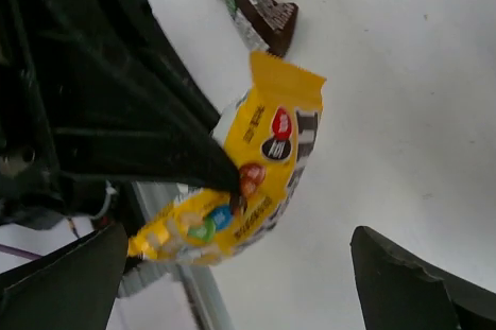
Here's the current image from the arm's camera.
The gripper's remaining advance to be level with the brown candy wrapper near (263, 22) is 23.8 centimetres.
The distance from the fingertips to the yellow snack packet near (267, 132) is 4.3 centimetres.
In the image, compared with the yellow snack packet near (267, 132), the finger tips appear lower.
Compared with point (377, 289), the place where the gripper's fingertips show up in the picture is higher.
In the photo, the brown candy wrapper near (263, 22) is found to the right of the gripper.
